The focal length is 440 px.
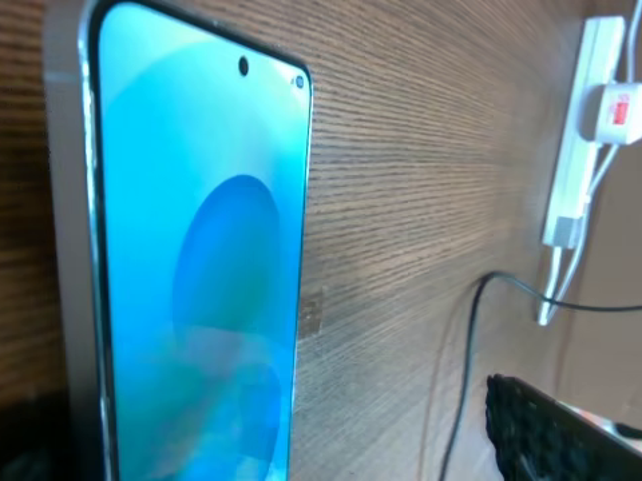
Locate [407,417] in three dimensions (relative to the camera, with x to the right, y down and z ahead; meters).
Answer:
(0.046, 0.095, 0.232)

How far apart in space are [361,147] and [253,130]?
0.063 m

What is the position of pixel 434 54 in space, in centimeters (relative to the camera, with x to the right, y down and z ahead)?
(4.6, -7.5, 17.4)

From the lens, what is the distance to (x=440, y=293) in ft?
0.762

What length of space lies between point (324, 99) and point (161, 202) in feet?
0.227

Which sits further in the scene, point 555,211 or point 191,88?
point 555,211

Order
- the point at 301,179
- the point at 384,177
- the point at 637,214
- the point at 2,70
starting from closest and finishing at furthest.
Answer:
the point at 2,70 < the point at 301,179 < the point at 384,177 < the point at 637,214

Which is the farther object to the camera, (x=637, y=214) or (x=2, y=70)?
(x=637, y=214)

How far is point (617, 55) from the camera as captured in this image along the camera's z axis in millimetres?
383

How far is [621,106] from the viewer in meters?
0.345

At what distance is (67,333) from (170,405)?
0.084 ft

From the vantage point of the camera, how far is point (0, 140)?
0.227 ft

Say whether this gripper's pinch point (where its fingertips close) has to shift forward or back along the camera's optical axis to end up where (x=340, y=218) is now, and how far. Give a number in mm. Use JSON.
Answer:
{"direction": "forward", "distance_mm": 52}

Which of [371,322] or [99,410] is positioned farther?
[371,322]

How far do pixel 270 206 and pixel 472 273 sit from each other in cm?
19.7

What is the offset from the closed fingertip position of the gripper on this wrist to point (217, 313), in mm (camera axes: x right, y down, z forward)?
(-22, -18, 0)

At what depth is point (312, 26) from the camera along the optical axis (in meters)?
0.119

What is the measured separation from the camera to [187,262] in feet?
0.279

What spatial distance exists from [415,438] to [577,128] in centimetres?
30.3

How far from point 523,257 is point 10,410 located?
36.4 cm

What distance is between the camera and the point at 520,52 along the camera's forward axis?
0.255 m

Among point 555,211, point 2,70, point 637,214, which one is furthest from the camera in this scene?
point 637,214

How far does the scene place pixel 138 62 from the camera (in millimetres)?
67

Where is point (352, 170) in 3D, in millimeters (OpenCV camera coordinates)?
(11, -24, 147)

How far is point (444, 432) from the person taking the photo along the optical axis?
11.42 inches

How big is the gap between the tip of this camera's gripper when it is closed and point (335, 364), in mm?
70

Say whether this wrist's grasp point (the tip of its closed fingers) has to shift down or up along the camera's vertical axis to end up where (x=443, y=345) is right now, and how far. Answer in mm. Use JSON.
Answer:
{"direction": "down", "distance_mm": 27}
